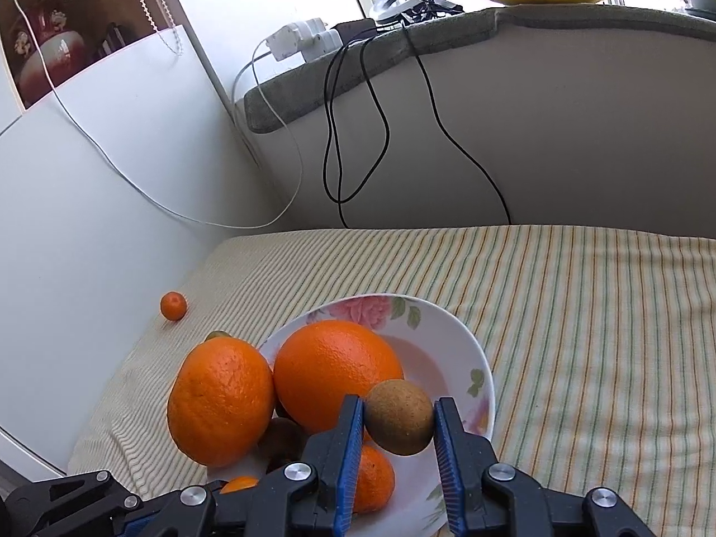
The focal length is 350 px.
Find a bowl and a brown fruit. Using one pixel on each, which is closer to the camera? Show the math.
Bowl: at (440, 353), depth ~ 19.4 cm
Brown fruit: at (397, 406), depth ~ 10.8 cm
Compare the depths: 10.8 < 19.4
Closer to the camera: brown fruit
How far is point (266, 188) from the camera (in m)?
0.58
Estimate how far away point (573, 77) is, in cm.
25.2
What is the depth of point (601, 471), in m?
0.14
